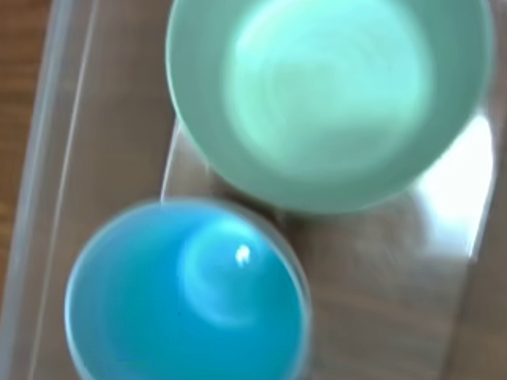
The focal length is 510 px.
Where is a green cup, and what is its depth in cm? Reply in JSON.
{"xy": [329, 54], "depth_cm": 23.6}
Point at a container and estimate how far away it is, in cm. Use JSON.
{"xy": [460, 276], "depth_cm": 25.2}
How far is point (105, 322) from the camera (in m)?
0.165
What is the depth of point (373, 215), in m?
0.254
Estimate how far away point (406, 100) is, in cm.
23.3
